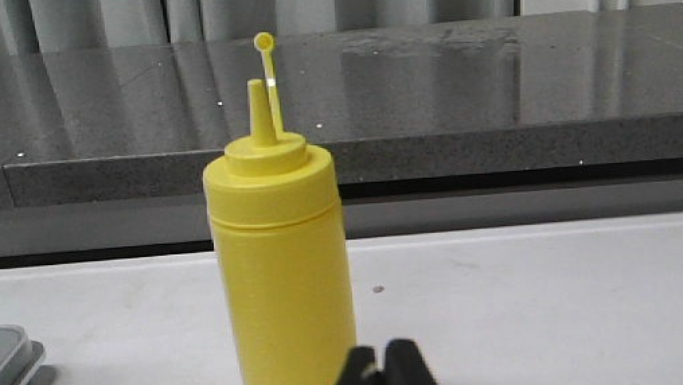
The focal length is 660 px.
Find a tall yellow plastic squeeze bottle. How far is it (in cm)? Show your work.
Location: (273, 203)
Endpoints: (218, 259), (343, 235)
Span in the image = sqrt((343 - 218)**2 + (259 - 235)**2) = 127 px
Actual span ~ 5.9 cm
Distance from the camera = focal length * actual span / span in the image = 660 * 5.9 / 127 = 30.7 cm
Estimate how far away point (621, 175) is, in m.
0.602
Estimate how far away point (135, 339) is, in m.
0.480
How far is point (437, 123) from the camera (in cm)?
59.7
